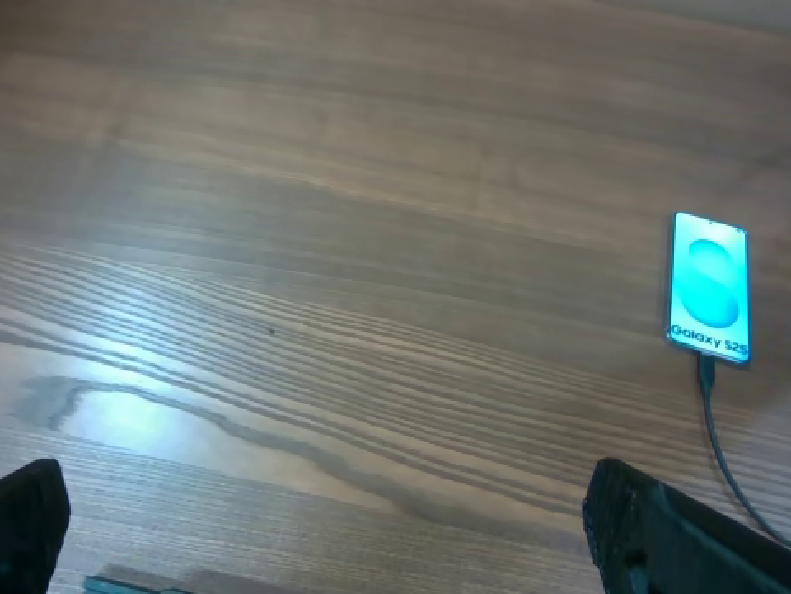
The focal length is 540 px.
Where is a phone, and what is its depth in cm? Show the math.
Position in the image: (709, 306)
Edge pixels: (669, 286), (746, 290)
Apparent span = √((746 - 669)² + (290 - 286)²) = 77 px
True span ≈ 7.2 cm
Depth = focal length · true span / apparent span = 540 · 7.2 / 77 = 50.5 cm
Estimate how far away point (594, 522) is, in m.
0.094
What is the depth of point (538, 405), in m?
0.433
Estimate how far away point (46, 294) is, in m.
0.459
